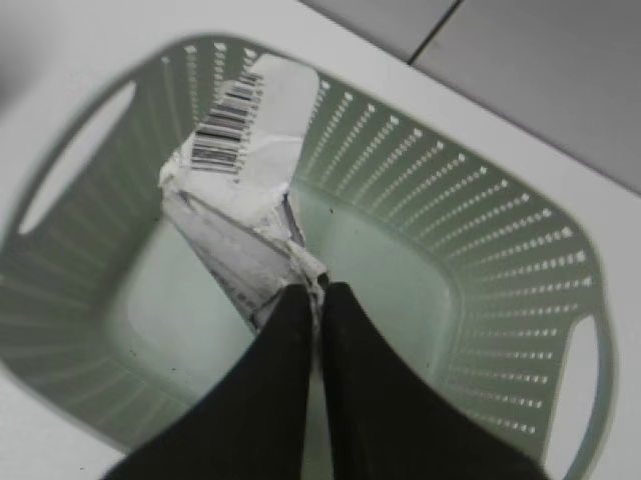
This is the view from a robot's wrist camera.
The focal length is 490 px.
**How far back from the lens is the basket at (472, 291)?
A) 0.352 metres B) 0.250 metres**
B)

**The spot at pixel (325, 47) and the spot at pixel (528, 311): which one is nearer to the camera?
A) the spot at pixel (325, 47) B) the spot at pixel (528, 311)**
B)

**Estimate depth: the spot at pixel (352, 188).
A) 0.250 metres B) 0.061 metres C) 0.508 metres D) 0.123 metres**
A)

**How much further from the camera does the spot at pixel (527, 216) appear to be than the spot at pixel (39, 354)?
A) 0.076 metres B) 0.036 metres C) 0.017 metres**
B)

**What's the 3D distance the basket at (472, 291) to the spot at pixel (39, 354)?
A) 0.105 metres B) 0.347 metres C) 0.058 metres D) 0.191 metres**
D)

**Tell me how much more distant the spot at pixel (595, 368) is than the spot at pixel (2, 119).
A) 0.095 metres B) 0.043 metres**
B)

